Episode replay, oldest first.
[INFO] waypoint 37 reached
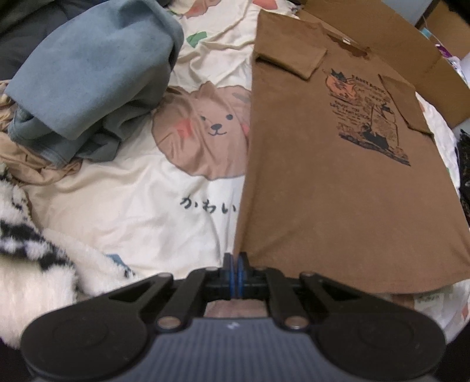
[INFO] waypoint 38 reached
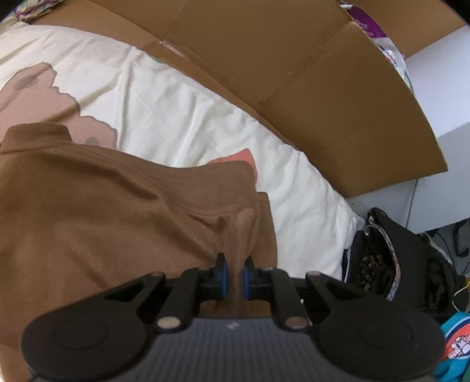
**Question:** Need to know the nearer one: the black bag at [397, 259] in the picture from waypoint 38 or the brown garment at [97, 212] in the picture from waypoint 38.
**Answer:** Going with the brown garment.

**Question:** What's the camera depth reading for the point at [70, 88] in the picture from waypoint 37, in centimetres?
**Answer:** Maybe 17.2 cm.

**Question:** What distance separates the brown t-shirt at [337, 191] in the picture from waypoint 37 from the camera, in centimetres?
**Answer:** Maybe 29.1 cm.

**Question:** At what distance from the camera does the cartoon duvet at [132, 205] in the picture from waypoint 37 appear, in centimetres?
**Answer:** About 25.2 cm from the camera.

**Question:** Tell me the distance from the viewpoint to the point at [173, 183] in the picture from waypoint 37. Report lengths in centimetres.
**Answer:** It's 26.5 cm away.

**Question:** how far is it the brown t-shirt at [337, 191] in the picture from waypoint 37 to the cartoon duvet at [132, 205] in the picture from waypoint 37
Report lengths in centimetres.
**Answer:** 28.2 cm or so.

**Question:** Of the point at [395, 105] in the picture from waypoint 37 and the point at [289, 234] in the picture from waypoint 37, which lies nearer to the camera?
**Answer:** That's the point at [289, 234] in the picture from waypoint 37.

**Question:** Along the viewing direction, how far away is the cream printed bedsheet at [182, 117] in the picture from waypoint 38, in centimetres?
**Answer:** The camera is 24.1 cm from the cream printed bedsheet at [182, 117] in the picture from waypoint 38.

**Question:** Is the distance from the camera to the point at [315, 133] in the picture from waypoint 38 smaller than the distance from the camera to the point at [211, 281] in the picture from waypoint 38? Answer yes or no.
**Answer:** No

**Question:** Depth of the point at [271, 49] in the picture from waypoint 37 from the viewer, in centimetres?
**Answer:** Depth: 35.2 cm.

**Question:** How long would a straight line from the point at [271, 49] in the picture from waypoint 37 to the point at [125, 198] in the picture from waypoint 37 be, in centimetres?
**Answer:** Looks like 38.8 cm.

